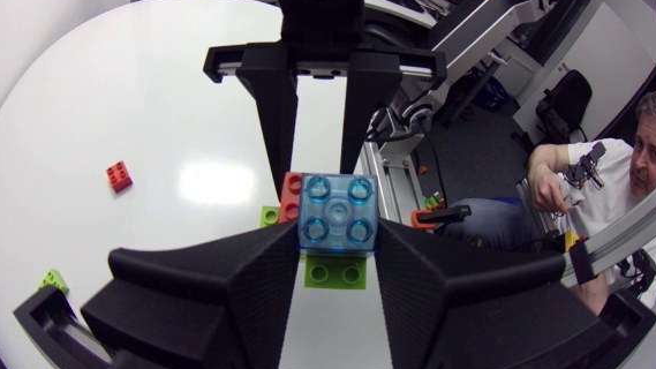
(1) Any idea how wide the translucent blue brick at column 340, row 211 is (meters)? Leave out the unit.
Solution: 0.030
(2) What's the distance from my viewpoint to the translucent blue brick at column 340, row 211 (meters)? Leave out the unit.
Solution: 0.099
